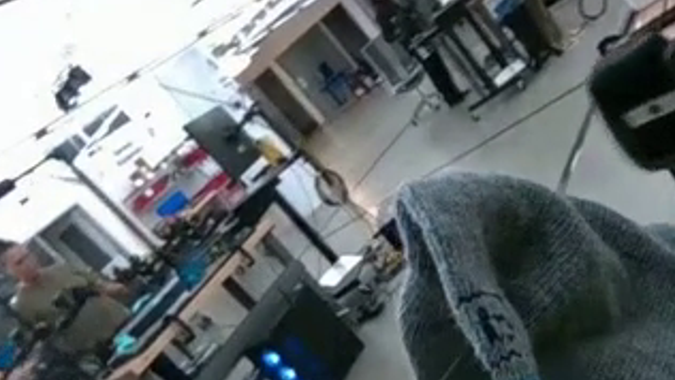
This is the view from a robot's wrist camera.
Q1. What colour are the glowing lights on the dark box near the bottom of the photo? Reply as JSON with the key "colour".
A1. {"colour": "blue"}

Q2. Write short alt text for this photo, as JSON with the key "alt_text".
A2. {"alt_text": "Tilted, blurry view of a cluttered workshop, with knitted fabric close to the camera and a person by a workbench at left"}

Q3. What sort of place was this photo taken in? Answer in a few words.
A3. An indoor workshop or lab

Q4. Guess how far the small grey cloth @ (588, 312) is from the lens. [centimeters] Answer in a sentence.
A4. It's roughly 11 centimeters from the lens.

